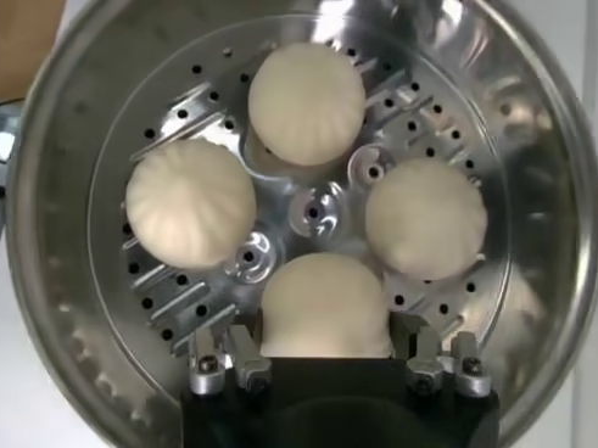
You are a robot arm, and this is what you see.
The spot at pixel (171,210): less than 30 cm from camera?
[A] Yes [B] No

A

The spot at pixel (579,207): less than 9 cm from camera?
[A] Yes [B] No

B

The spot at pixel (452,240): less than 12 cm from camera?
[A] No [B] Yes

A

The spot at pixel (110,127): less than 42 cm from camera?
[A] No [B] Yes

B

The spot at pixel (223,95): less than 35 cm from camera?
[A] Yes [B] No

A

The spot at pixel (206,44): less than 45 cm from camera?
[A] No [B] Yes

B

